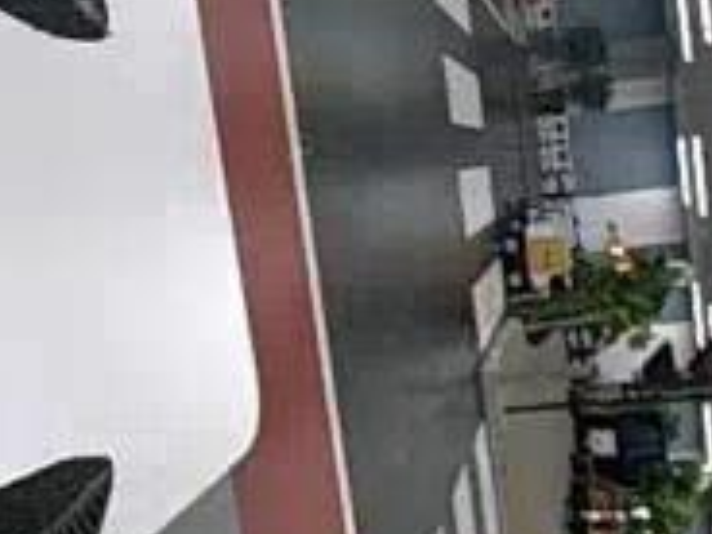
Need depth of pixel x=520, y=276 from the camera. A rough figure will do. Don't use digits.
nine hundred one centimetres
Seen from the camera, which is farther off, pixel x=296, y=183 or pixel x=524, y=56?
pixel x=524, y=56
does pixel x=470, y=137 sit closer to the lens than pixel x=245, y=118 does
nope
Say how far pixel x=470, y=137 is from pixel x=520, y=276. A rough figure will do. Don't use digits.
two hundred eight centimetres
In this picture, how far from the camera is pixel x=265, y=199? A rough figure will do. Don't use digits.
three hundred three centimetres
